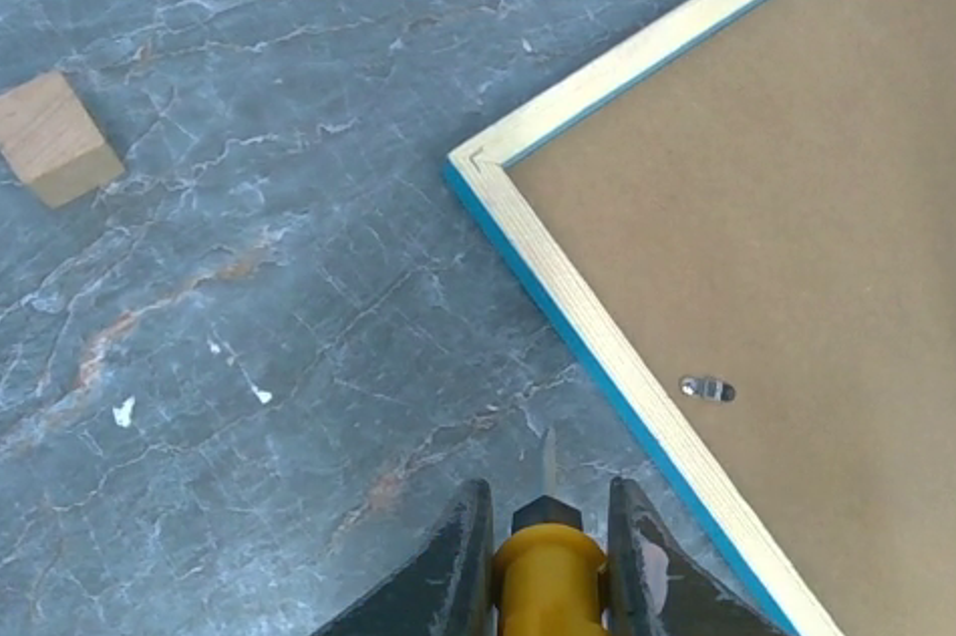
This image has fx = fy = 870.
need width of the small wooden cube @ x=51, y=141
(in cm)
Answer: 2.9 cm
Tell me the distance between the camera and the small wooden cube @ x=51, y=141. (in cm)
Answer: 28.6 cm
